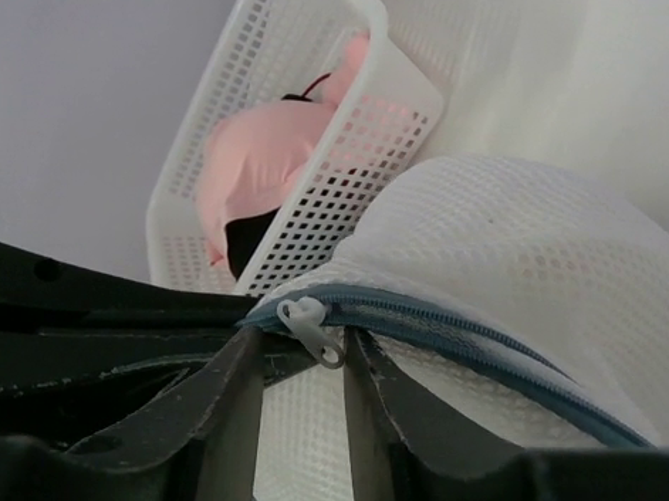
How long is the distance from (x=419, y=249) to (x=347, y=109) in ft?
0.69

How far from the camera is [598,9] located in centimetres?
33.8

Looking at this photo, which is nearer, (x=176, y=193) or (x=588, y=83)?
(x=588, y=83)

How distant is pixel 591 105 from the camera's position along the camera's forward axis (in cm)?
32.9

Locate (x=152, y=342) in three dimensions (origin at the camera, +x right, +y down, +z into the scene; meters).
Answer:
(-0.051, 0.026, 0.154)

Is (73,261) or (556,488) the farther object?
(73,261)

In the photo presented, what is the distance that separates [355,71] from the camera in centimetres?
50.0

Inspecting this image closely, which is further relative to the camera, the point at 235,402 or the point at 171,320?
the point at 171,320

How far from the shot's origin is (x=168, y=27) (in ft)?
2.44

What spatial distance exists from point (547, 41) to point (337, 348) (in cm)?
30.0

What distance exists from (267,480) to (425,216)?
0.10 meters

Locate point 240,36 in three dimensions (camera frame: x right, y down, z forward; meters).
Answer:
(-0.092, -0.210, 0.543)

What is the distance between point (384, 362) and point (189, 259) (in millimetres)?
516

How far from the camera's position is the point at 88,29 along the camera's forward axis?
695 millimetres

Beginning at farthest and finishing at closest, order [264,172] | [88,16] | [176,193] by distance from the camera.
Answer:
[88,16] > [176,193] > [264,172]

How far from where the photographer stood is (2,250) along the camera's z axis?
158 mm

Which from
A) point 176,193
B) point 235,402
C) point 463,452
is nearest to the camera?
point 463,452

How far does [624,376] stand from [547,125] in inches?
8.94

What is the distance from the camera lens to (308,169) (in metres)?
0.37

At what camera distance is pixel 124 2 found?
0.71 metres

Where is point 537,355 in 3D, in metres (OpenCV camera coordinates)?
(0.049, 0.025, 0.135)

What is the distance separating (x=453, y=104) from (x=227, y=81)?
0.25m

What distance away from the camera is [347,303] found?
0.475 feet
